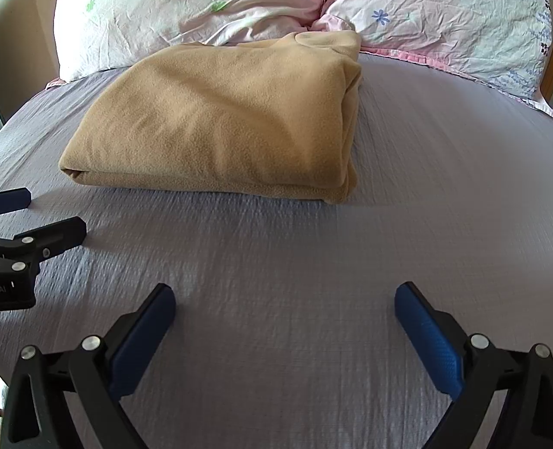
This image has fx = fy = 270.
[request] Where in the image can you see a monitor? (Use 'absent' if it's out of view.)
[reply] absent
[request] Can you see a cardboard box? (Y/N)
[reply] N.
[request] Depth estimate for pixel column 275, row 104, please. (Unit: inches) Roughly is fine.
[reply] 5 inches.
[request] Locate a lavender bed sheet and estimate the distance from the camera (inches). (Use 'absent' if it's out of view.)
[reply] column 438, row 191, 6 inches
